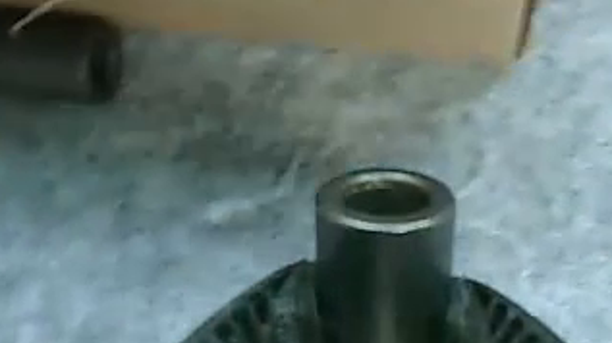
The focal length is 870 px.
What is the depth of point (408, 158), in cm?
19.0
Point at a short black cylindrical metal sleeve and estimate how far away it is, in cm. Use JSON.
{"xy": [383, 284], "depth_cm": 11.1}
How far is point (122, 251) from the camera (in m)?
0.19
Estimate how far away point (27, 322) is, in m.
0.19
